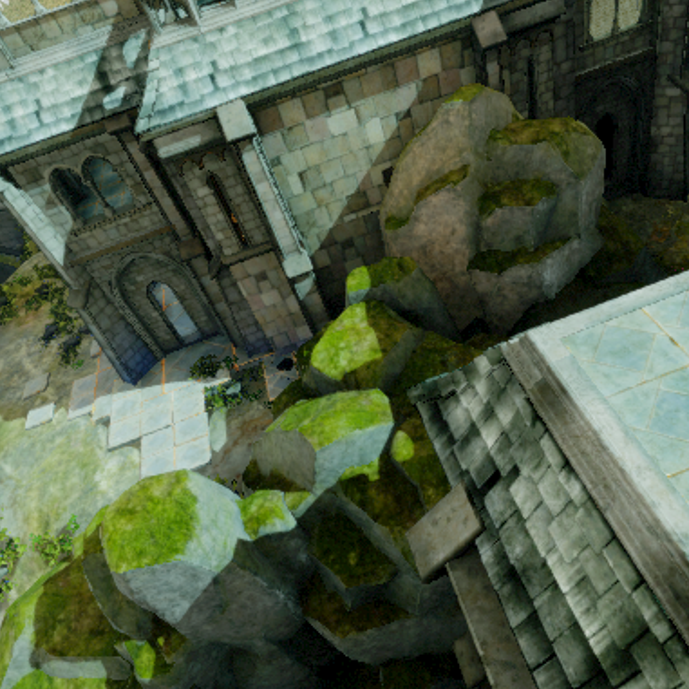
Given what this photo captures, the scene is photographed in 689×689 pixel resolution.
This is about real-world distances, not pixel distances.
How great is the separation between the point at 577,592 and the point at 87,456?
62.5 ft

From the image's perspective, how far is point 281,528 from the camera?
12.0 metres

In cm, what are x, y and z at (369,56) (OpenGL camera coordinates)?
(75, 728, -1540)

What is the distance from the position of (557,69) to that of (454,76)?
11.4 ft

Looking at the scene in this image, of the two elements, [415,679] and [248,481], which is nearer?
[415,679]

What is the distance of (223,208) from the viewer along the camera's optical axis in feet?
57.5

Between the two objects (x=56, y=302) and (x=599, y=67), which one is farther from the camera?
(x=56, y=302)

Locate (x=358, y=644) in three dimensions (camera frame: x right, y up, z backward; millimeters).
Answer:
(339, -6271, -11633)

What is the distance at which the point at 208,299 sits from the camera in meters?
20.9

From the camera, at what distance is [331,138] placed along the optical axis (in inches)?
662

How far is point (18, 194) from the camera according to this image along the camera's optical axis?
59.7 feet

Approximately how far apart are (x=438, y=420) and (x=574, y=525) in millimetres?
2675

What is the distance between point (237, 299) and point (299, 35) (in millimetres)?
8144

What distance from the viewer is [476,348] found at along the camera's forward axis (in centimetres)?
1547

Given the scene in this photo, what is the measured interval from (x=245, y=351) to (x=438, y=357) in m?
9.90

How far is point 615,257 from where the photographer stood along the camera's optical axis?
15.9m

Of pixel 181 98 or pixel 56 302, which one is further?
pixel 56 302

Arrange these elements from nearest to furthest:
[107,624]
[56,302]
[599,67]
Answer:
[107,624], [599,67], [56,302]

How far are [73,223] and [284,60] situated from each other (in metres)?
8.54

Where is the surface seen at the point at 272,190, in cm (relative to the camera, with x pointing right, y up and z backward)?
(-188, 416, -1660)

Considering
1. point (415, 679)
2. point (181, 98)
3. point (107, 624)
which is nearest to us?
point (415, 679)

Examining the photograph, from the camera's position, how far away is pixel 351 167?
1743 cm

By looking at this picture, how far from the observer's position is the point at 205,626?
11.9 m
